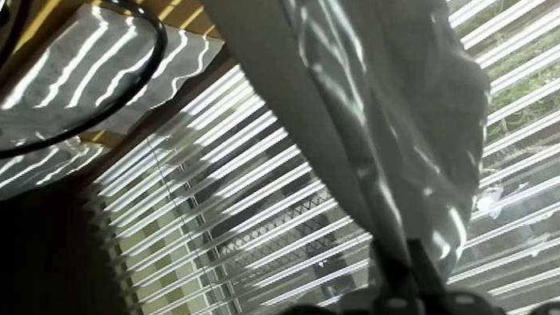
### What distance is the point at column 384, row 130 from the camera at? (Unit: cm)
15.3 cm

### Depth reading at the point at column 116, row 226? (Unit: cm)
75.4 cm

### Where along the depth axis is the tissue located at column 397, row 69, counting from the camera? (Unit: cm)
16.5 cm

### camera distance: the point at column 420, row 249 less than the point at column 69, row 265?
Yes

### 30 cm: is the point at column 225, row 100 farther than that from the camera?
Yes

### From where this photo was taken, how far away is the point at column 172, row 17? (Unit: cm)
49.9 cm

### Could you estimate how far the point at column 210, row 85 is from the camera? (Unit: cm)
62.9 cm

### If I drew a straight line from the tissue located at column 397, row 69 to the point at column 210, row 85, how long would it be? (Unit: cm)
47.9 cm

